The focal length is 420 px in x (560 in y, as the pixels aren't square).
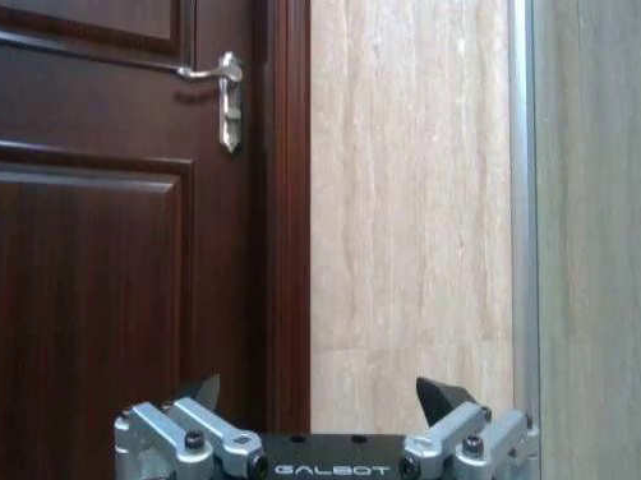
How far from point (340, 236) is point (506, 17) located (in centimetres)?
55.9

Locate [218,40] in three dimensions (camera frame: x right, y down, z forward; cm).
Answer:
(-19.9, -29.0, 80.2)

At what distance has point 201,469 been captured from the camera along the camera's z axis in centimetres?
14.0

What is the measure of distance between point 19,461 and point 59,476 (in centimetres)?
6.4

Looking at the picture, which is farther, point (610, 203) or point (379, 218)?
point (610, 203)

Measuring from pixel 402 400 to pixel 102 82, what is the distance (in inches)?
27.71

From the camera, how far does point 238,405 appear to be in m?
0.79

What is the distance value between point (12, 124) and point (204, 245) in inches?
13.67

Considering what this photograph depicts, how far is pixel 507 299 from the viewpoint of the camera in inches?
36.11

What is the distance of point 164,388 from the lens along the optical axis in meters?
0.74

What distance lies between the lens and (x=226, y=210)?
2.605 ft

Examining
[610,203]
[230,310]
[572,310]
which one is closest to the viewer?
[230,310]

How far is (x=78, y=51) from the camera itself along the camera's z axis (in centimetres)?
70.6

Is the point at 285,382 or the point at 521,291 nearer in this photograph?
the point at 285,382

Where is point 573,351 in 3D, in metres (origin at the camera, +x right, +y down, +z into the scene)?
(0.574, 0.191, 0.980)

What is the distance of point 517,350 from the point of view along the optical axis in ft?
2.97

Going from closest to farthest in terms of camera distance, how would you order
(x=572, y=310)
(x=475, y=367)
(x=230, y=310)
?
(x=230, y=310)
(x=475, y=367)
(x=572, y=310)

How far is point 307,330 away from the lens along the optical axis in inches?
28.41

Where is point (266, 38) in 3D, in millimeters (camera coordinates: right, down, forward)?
(-103, -279, 772)

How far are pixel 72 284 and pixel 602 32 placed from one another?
4.185 ft

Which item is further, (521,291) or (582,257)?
(582,257)

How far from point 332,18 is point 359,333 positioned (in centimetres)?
44.7

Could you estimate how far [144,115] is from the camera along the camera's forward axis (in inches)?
29.38
